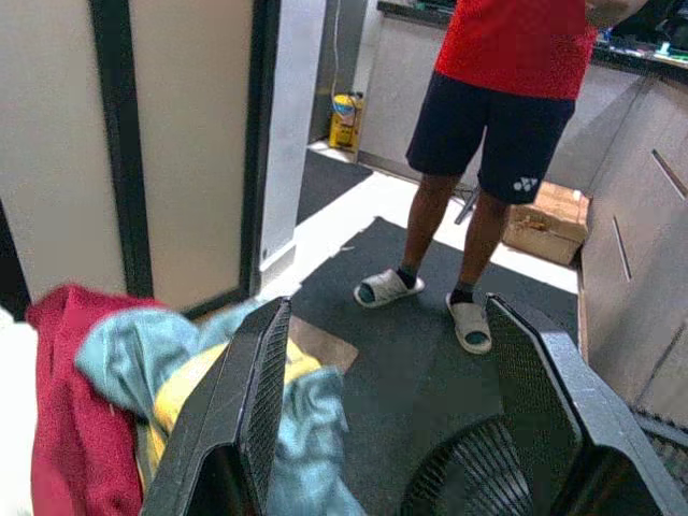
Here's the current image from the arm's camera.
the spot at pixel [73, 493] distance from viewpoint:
184 mm
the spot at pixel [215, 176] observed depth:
1011 mm
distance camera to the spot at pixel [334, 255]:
1554 mm
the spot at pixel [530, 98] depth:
998 mm
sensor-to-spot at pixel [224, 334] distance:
268 mm
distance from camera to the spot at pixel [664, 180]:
1189 mm
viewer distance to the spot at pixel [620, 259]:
1277 mm
